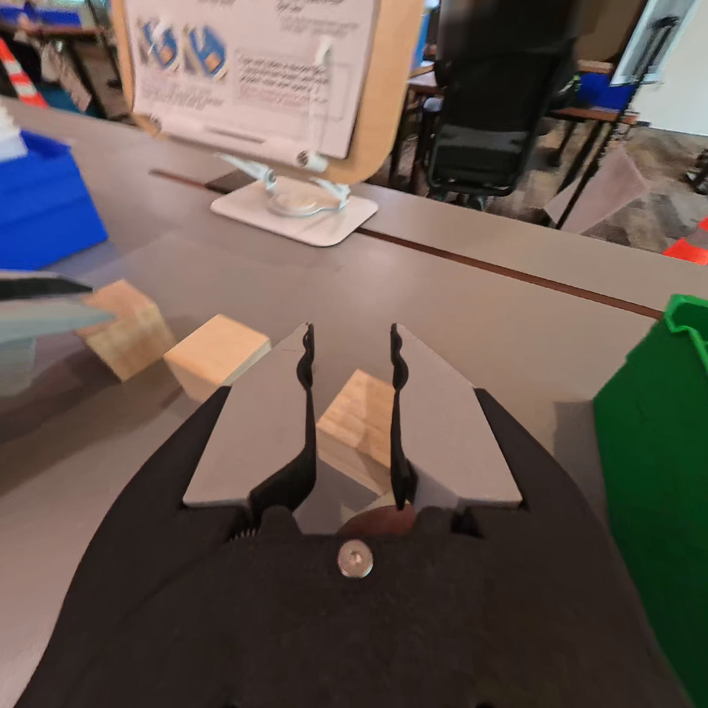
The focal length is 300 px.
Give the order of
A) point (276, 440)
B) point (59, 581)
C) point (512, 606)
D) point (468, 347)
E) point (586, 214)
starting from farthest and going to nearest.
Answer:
point (586, 214)
point (468, 347)
point (59, 581)
point (276, 440)
point (512, 606)

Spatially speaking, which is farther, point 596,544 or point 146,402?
point 146,402

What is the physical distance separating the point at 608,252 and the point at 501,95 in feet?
4.523

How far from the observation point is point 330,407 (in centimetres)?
18.3

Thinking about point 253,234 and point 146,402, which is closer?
point 146,402

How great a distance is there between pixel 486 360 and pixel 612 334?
0.502ft

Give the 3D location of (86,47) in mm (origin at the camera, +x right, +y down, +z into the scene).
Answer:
(-4288, -4922, 4766)

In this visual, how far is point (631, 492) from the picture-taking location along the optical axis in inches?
7.05

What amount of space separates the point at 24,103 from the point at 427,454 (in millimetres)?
1354

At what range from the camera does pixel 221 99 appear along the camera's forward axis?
0.313 m

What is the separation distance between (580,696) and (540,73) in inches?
73.24

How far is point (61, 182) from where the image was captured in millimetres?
321

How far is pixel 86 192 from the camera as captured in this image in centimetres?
34.2

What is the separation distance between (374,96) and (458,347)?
240 millimetres

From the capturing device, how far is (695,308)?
0.614 ft

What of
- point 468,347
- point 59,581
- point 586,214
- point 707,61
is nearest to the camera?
point 59,581

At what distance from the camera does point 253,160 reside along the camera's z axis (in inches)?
13.01

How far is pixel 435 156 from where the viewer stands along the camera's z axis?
156.2 centimetres

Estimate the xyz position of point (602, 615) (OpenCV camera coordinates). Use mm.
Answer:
(39, 41, 47)

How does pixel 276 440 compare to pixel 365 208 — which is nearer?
pixel 276 440

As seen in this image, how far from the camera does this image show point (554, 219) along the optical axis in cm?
190.8

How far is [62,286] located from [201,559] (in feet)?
0.902

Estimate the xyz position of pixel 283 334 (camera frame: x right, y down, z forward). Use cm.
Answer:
(-6.9, -1.9, 29.2)
